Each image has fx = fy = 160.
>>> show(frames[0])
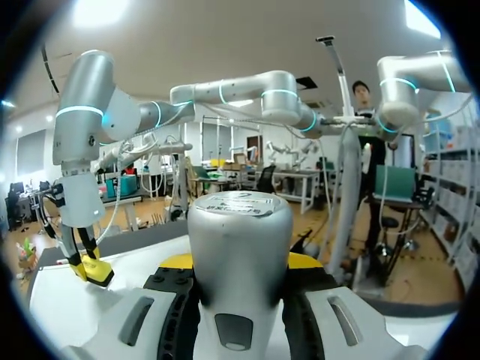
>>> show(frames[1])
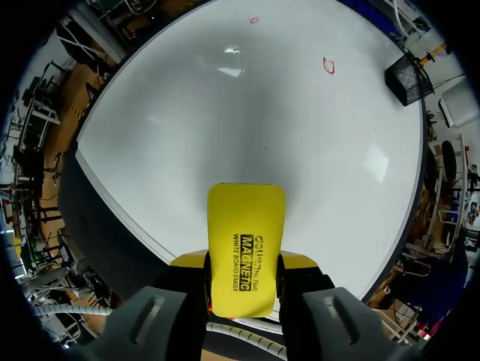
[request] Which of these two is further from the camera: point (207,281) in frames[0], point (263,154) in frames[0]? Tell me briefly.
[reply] Probably point (263,154) in frames[0].
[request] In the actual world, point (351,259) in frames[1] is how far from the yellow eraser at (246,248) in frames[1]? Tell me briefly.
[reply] Estimated: 178 mm.
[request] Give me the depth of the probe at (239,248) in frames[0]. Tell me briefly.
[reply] 59 mm, roughly.
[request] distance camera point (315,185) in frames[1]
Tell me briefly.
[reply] Roughly 163 mm.
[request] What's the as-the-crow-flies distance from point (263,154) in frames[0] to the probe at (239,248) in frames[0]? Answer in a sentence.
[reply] That's roughly 5250 mm.
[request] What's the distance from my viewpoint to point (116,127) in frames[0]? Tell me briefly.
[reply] 217 mm.
